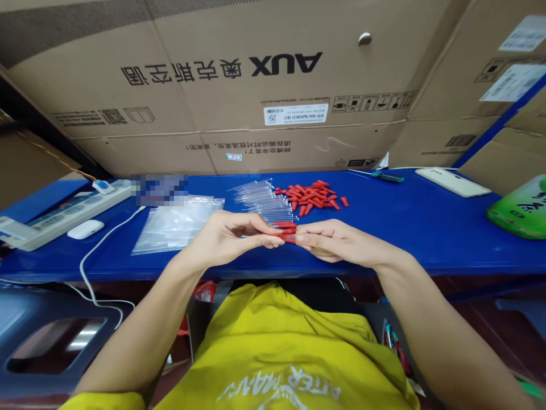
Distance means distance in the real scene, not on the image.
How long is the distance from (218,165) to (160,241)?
13.05 inches

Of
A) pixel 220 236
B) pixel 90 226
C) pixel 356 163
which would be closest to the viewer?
pixel 220 236

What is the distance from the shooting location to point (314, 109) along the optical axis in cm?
41.7

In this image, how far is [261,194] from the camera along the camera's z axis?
47.8 cm

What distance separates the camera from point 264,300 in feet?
1.300

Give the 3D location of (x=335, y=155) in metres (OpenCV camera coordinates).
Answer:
(0.183, -0.192, 0.540)

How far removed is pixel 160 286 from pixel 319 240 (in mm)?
217

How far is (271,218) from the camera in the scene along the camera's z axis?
408mm

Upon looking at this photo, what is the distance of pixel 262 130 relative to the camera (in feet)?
1.521

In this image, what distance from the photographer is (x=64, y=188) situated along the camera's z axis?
1.702 ft

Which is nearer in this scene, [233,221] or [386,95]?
[233,221]

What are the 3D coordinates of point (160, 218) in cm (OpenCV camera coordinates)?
(-25.7, 4.1, 40.4)

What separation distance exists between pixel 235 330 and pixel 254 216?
0.323 m

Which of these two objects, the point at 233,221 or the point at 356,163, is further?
the point at 356,163

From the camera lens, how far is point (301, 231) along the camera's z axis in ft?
0.833

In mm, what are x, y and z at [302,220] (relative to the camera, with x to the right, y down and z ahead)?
(67, 47, 410)

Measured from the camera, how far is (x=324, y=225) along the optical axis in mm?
252

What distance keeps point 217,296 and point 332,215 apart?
1.618ft

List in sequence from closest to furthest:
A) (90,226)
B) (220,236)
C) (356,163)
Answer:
(220,236) → (90,226) → (356,163)

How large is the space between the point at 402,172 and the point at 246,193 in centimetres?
48.5

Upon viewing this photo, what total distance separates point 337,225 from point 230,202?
0.293 m

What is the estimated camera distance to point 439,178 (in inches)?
20.87

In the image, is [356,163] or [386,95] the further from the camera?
[356,163]
